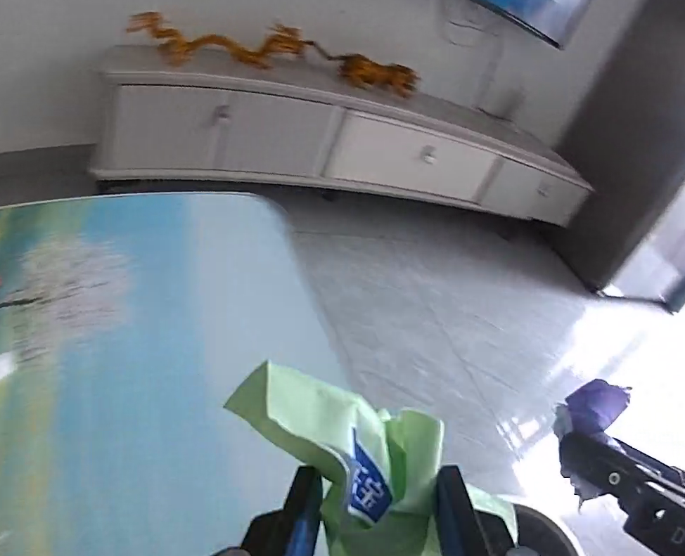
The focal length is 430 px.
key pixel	no key in this image
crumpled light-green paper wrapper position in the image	(377, 545)
